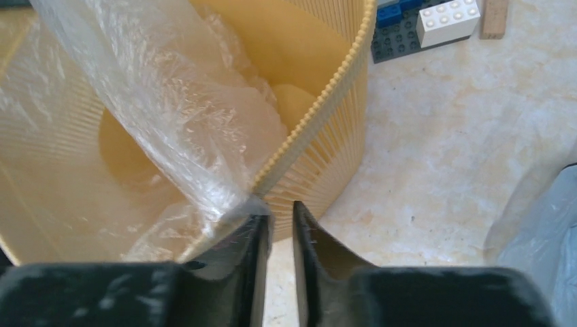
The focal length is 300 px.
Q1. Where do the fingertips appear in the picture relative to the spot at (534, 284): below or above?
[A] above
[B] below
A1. [A] above

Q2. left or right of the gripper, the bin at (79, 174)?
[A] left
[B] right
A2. [A] left

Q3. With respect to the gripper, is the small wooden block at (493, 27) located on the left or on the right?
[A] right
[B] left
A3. [A] right

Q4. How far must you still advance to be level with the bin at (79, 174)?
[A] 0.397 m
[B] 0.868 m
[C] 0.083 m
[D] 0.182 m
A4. [C] 0.083 m

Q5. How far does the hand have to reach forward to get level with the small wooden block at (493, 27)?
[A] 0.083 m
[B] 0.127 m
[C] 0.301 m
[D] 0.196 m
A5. [C] 0.301 m

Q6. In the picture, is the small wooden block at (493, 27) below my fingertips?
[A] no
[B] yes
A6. [A] no

